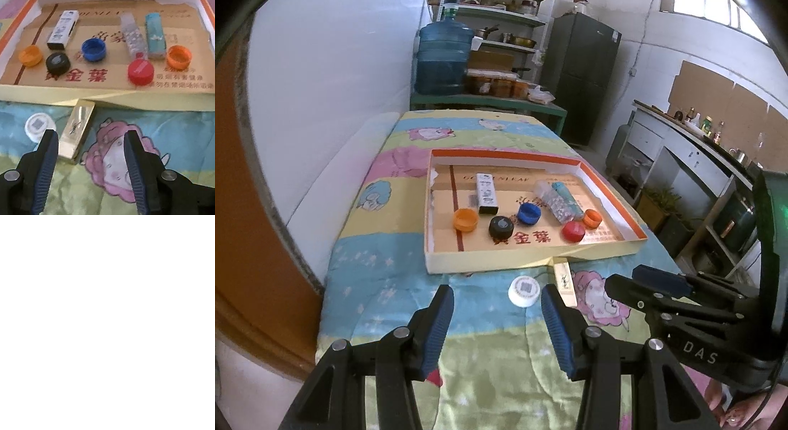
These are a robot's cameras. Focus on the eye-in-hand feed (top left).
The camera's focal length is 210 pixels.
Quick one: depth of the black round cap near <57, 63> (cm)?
24.9 centimetres, roughly.

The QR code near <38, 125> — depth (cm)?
The depth is 19.8 centimetres.

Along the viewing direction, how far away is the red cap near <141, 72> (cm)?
I'd estimate 22.1 centimetres.

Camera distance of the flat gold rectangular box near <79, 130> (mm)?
Looks like 183 millimetres.

